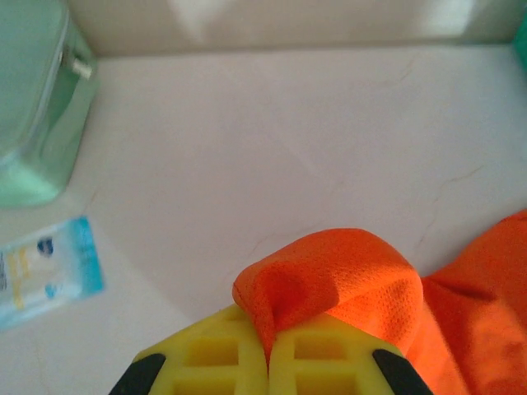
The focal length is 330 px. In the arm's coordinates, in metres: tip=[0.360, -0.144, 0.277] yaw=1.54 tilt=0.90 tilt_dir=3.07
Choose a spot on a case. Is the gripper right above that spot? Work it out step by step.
Case: pixel (33, 107)
Spot straight below the gripper: (269, 317)
Offset right in the picture ≈ -0.235 m
Offset up in the picture ≈ 0.221 m
Picture right, in the arm's axes = (cos(yaw), sin(yaw)) = (cos(1.54), sin(1.54)) = (0.031, 1.000)
Picture up, in the arm's axes = (-sin(yaw), cos(yaw)) = (-1.000, 0.031)
Move = offset right * picture right + offset up * picture up = -0.235 * (0.031, 1.000) + 0.221 * (-1.000, 0.031) = (-0.228, -0.228) m
New position = tip + move = (0.360, -0.144) + (-0.228, -0.228) = (0.132, -0.372) m
Distance to move = sqrt((-0.228)^2 + (-0.228)^2) = 0.322 m
Lined up (within 0.02 m)? 0.322 >= 0.02, so no
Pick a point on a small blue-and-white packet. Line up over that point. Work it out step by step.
Small blue-and-white packet: pixel (44, 271)
Spot straight below the gripper: (269, 317)
Offset right in the picture ≈ -0.228 m
Offset up in the picture ≈ 0.070 m
Picture right, in the arm's axes = (cos(yaw), sin(yaw)) = (cos(1.54), sin(1.54)) = (0.031, 1.000)
Picture up, in the arm's axes = (-sin(yaw), cos(yaw)) = (-1.000, 0.031)
Move = offset right * picture right + offset up * picture up = -0.228 * (0.031, 1.000) + 0.070 * (-1.000, 0.031) = (-0.077, -0.226) m
New position = tip + move = (0.360, -0.144) + (-0.077, -0.226) = (0.283, -0.370) m
Distance to move = sqrt((-0.077)^2 + (-0.226)^2) = 0.239 m
Lined up to begin with (within 0.02 m)? 0.239 >= 0.02, so no
